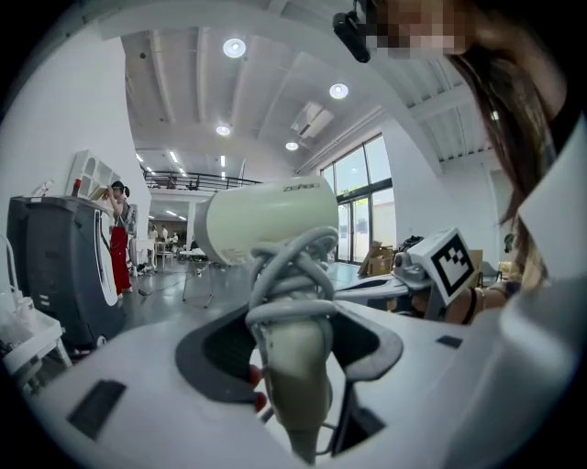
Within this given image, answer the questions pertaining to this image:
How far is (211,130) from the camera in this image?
4709 millimetres

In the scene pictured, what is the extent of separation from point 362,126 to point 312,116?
1.689 meters

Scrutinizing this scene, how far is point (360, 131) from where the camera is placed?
11.805 feet

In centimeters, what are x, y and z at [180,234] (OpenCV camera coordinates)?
(-518.6, -0.1, 540.6)

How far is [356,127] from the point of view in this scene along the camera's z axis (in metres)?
3.518

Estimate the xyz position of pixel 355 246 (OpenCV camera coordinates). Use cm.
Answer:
(219.0, 44.2, 447.8)

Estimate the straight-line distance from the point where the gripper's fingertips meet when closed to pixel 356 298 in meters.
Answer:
0.075

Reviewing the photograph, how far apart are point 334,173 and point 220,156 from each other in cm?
556.5

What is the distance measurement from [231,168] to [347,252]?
294.78 inches

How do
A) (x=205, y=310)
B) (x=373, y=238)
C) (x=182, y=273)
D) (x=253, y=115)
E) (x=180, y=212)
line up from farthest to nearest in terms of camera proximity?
1. (x=180, y=212)
2. (x=253, y=115)
3. (x=373, y=238)
4. (x=182, y=273)
5. (x=205, y=310)

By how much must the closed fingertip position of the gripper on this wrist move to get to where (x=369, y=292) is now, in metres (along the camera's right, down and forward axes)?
(0.080, 0.013, 0.028)

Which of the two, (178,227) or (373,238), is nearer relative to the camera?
(373,238)

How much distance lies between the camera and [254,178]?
249.93 inches

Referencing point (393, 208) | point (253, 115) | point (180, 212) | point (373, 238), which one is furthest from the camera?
point (180, 212)

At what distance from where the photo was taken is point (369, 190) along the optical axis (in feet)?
12.884

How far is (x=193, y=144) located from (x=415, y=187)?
26.433 ft

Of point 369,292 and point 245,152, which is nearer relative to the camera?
point 369,292

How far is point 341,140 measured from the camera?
4285 millimetres

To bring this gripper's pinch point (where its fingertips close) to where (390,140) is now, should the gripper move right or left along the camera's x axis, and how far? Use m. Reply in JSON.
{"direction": "right", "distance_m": 2.664}

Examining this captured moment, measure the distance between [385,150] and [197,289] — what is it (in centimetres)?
569.3

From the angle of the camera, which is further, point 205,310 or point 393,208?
point 393,208

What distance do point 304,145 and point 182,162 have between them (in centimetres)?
649.9

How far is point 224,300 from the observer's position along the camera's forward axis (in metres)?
1.659

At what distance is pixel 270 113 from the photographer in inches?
164.10

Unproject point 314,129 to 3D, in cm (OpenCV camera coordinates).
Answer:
(84.9, -396.2, 444.7)

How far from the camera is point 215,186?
5.438 meters

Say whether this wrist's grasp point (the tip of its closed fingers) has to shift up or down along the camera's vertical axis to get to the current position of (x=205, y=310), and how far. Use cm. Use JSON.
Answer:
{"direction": "down", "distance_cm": 84.2}
